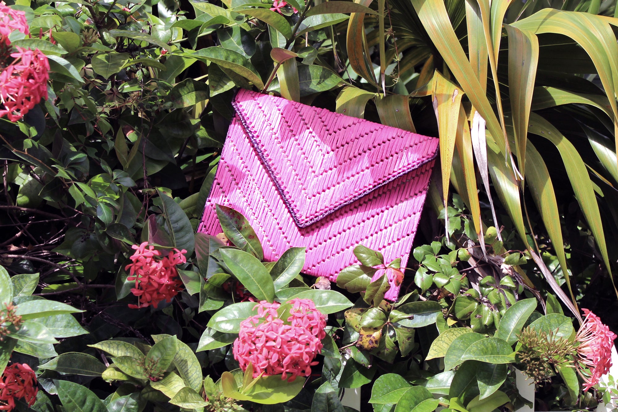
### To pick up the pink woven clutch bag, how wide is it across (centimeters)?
29.0 centimetres

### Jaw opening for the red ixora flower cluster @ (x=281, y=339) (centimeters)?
11.2 centimetres

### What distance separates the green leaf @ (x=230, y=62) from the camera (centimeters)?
88.7 centimetres

